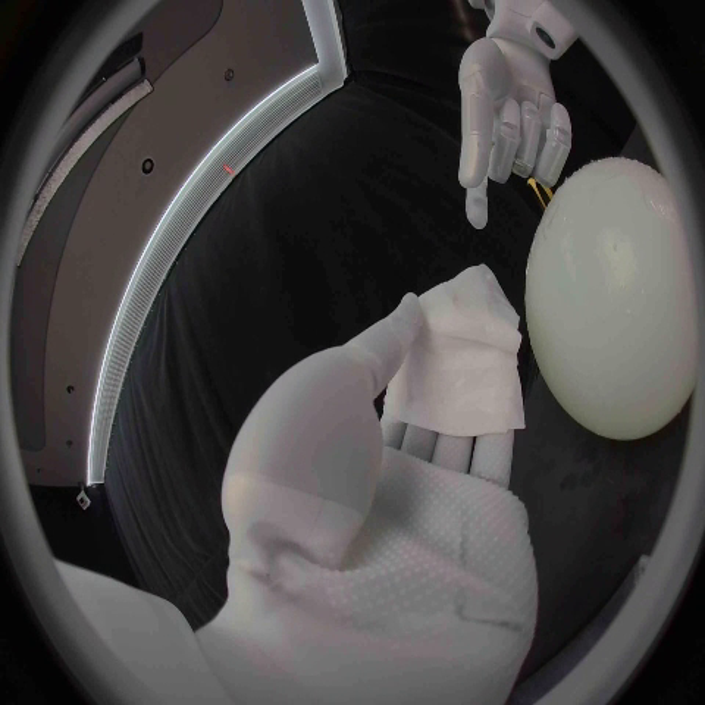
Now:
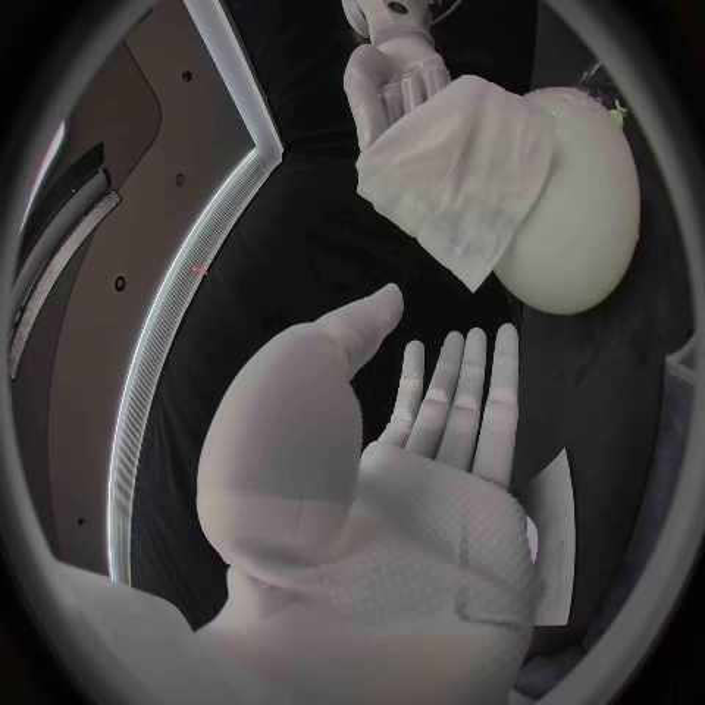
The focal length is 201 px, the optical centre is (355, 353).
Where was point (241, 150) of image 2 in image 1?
[302, 62]
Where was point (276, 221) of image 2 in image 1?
[321, 145]
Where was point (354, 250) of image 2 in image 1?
[393, 207]
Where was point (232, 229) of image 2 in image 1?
[274, 139]
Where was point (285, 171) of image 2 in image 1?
[344, 98]
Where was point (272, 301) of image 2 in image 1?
[296, 227]
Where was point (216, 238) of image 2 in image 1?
[256, 143]
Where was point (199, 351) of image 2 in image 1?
[214, 252]
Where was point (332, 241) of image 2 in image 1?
[373, 189]
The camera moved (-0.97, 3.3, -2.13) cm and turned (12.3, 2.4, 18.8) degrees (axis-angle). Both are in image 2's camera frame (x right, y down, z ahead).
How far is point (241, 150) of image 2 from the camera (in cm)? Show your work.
Same point in image 1: (302, 62)
Lens distortion: too large to triangulate
Estimated depth ≈ 104.9 cm
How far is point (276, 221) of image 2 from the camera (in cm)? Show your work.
Same point in image 1: (321, 145)
Lens distortion: too large to triangulate
Estimated depth ≈ 103.5 cm
